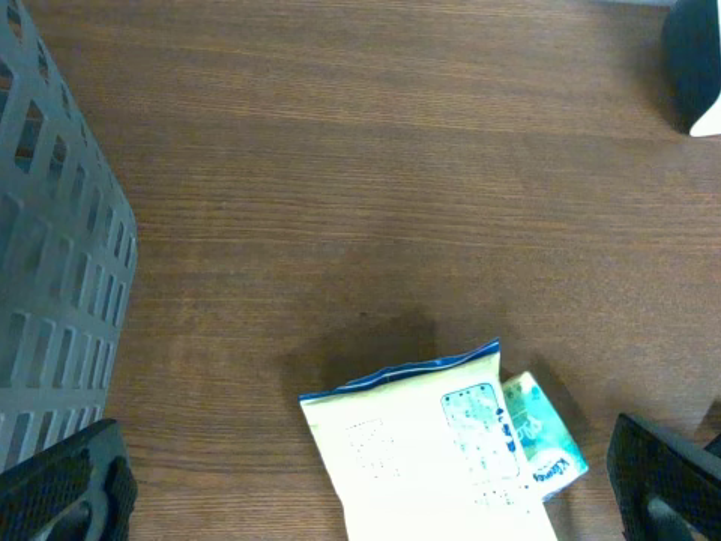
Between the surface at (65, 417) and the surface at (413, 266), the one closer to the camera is the surface at (65, 417).
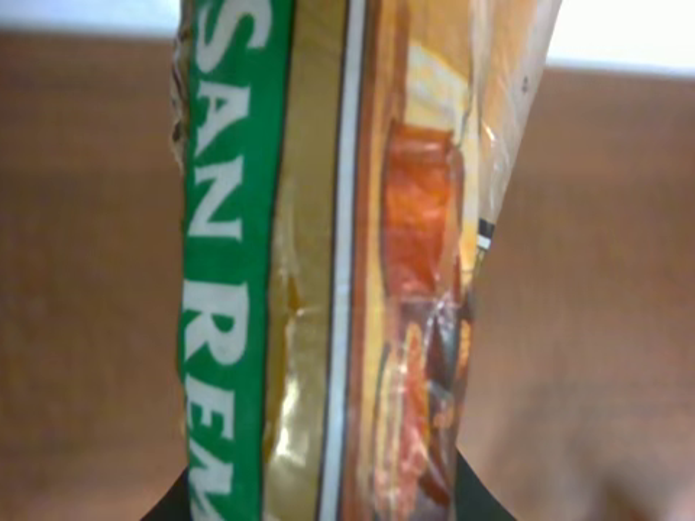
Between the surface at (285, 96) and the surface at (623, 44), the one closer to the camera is the surface at (285, 96).
